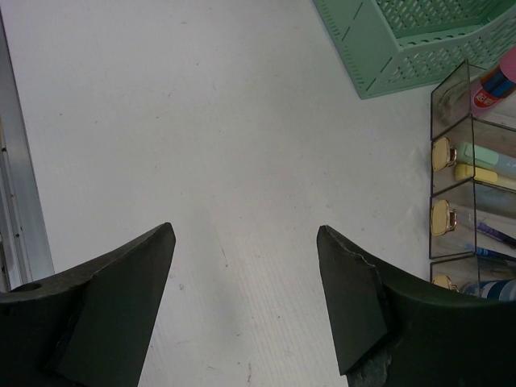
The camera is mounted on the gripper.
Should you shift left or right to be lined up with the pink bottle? Should be right.
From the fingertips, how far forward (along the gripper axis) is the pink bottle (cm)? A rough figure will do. Roughly 24 cm ahead of the tips.
